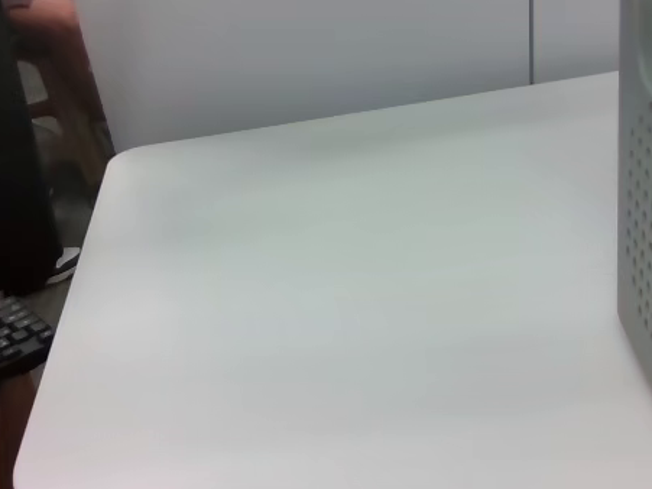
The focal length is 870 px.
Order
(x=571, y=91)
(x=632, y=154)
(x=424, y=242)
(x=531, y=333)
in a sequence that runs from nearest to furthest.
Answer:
(x=632, y=154), (x=531, y=333), (x=424, y=242), (x=571, y=91)

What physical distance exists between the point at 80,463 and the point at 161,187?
290 mm

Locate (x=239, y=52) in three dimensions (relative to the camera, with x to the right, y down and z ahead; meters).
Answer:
(-0.076, -0.168, 0.766)

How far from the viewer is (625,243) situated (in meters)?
0.418

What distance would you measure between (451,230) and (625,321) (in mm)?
146

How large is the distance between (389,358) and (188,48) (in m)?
0.412

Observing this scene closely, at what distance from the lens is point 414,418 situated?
413 millimetres

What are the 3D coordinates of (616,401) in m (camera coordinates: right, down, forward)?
(0.134, 0.072, 0.405)

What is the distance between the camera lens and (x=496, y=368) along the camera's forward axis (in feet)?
1.433

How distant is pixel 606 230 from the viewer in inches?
20.95

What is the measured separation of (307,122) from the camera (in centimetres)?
74.5

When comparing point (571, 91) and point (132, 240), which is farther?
point (571, 91)

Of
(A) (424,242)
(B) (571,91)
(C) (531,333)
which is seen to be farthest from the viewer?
(B) (571,91)

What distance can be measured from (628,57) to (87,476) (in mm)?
306

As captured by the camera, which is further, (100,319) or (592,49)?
(592,49)

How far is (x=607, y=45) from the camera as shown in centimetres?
78.2

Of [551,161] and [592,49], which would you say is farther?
[592,49]

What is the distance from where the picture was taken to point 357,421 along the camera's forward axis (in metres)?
0.418

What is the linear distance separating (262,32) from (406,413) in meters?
0.440

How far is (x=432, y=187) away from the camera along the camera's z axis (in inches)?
24.06

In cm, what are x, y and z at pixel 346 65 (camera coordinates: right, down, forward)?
(1.8, -15.9, 77.6)

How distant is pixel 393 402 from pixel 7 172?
453 mm

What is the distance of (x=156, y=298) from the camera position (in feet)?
1.757
